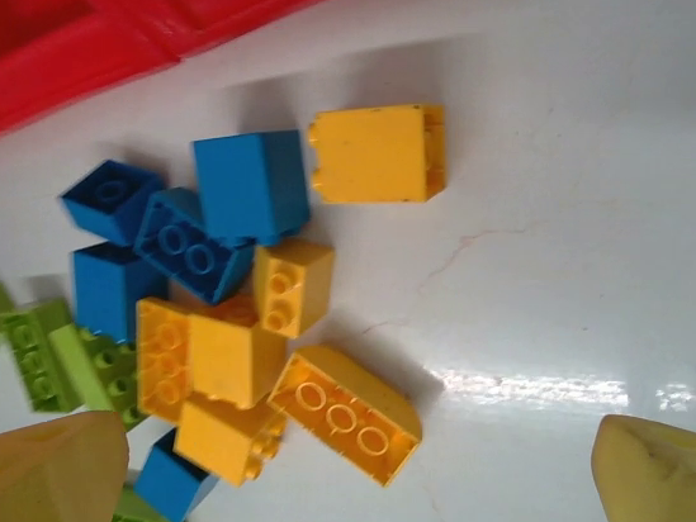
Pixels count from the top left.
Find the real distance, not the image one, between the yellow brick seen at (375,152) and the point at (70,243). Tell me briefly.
Approximately 20.2 centimetres.

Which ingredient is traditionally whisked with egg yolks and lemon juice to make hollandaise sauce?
Melted butter.

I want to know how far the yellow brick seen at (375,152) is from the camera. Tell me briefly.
The yellow brick seen at (375,152) sits about 16.5 centimetres away.

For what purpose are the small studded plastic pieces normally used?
They are normally joined together to build toy structures and models.

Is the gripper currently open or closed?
It is open.

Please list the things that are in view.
Toy building bricks, a red plastic object, gripper fingers and a pale surface.

